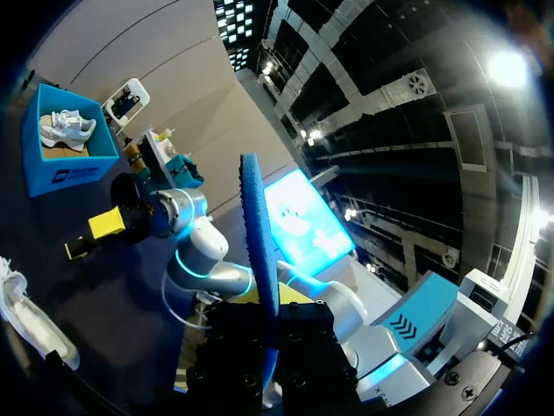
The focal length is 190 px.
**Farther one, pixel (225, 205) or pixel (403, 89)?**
pixel (403, 89)

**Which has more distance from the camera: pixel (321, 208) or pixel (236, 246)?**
pixel (236, 246)

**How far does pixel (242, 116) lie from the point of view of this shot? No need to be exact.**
around 7 feet

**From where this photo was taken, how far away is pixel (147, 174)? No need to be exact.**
around 5 feet

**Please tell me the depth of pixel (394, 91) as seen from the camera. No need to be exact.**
around 10 feet

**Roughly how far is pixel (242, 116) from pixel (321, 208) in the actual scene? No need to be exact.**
around 5 feet

